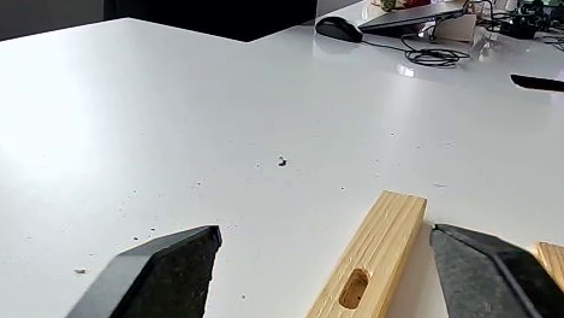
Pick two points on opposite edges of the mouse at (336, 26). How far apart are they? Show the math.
True size ≈ 10.0 cm
Opposite edges: (317, 22), (362, 33)
Apparent size = sqrt((362 - 317)^2 + (33 - 22)^2) = 46 px
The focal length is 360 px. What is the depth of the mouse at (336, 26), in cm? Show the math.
Depth = focal length * true size / apparent size = 360 * 10.0 / 46 = 78.3 cm
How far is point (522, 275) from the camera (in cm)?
6.6
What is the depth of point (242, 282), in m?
0.210
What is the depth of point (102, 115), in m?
0.360
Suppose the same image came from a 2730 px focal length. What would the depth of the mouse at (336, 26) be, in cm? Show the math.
Depth = focal length * true size / apparent size = 2730 * 10.0 / 46 = 593.5 cm
